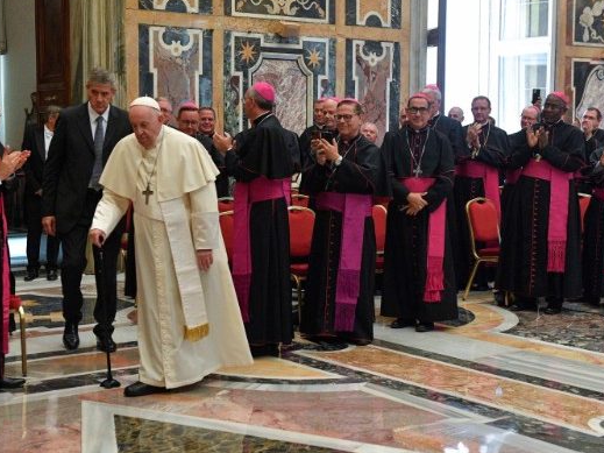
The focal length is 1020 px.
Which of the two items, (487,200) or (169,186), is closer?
(169,186)

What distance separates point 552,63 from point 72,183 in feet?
28.3

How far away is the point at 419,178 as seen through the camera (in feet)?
24.3

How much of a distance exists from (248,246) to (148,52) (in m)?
4.68

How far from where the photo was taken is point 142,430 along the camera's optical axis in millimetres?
4655

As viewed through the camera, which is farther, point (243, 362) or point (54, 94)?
point (54, 94)

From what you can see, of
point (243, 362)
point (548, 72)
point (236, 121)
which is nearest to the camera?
point (243, 362)

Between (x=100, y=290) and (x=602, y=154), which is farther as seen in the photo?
(x=602, y=154)

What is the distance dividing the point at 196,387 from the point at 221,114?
5.76 m

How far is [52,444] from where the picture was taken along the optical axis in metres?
4.43

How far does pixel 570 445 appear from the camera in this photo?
4491 millimetres

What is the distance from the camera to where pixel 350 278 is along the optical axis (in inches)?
266

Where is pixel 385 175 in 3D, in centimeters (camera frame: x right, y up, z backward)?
(55, 34, -677)

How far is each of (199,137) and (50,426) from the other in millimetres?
4639

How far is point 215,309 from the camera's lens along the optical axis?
557 centimetres

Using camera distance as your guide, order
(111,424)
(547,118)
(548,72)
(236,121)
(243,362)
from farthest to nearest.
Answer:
(548,72) > (236,121) > (547,118) > (243,362) > (111,424)

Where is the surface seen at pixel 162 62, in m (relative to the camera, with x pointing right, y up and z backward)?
(-1.44, 1.69, -10.50)

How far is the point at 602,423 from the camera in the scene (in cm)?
489

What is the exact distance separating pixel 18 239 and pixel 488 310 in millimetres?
7549

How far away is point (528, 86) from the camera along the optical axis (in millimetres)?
13833

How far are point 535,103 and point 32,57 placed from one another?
8.44m

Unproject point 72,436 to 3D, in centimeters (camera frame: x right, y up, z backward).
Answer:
(-103, -94, -456)

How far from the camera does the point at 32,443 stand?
4450 millimetres
